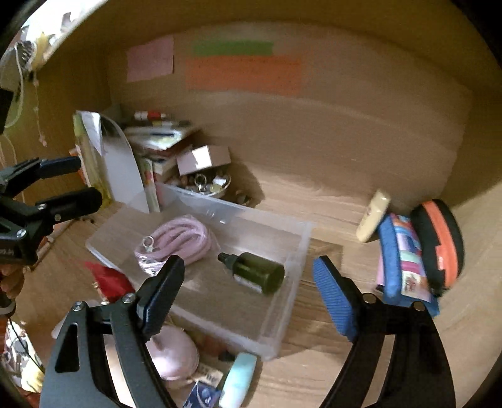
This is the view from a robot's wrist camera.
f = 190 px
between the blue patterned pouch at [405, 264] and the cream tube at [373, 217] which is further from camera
the cream tube
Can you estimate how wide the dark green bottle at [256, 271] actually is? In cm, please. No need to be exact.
4 cm
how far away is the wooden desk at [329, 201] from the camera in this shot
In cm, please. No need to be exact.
35 cm
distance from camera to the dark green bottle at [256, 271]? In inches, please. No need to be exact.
8 in
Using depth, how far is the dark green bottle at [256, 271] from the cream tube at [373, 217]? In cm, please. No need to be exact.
22 cm
